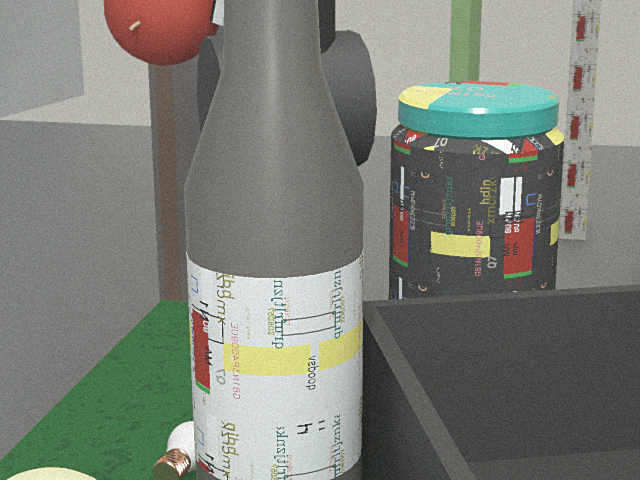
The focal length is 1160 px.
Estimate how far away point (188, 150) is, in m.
2.213
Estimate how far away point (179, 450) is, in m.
0.466
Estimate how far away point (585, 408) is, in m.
0.483
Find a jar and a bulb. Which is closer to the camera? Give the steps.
Jar: pixel (474, 190), depth ~ 53.1 cm
Bulb: pixel (177, 454), depth ~ 46.4 cm
Depths: 46.4 < 53.1
Closer: bulb
